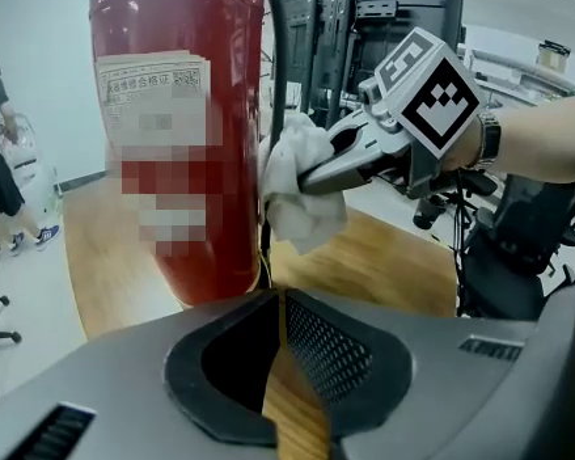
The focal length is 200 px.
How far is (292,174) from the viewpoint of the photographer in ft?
0.645

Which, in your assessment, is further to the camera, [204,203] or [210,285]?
[210,285]

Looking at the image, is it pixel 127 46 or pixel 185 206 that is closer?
pixel 127 46

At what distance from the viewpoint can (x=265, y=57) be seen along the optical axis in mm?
1057

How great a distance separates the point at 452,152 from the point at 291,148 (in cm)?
16.6

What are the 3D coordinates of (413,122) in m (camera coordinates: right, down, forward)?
(0.093, -0.073, 0.115)

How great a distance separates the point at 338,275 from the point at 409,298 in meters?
0.136

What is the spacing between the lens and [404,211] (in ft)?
5.854

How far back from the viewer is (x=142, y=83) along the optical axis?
0.220 feet

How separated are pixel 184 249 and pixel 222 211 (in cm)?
4.9

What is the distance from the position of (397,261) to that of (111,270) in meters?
0.571

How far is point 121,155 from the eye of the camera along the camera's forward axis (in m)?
0.095

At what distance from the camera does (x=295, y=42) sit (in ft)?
2.802

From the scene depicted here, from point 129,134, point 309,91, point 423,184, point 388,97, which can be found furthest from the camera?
point 309,91

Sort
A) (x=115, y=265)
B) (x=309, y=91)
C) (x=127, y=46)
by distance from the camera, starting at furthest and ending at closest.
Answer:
(x=309, y=91) → (x=115, y=265) → (x=127, y=46)

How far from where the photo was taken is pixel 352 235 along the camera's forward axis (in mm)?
447

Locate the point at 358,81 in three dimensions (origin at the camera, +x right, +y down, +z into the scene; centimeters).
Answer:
(34.8, -68.4, 73.7)

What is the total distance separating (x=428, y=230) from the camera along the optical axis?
1.607 metres

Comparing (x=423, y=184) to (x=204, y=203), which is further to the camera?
(x=423, y=184)

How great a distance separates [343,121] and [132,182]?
0.739ft

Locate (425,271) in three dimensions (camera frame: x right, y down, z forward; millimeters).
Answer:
(282, 97, 373)

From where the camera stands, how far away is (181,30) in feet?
0.189

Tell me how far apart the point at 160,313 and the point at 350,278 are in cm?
32.6
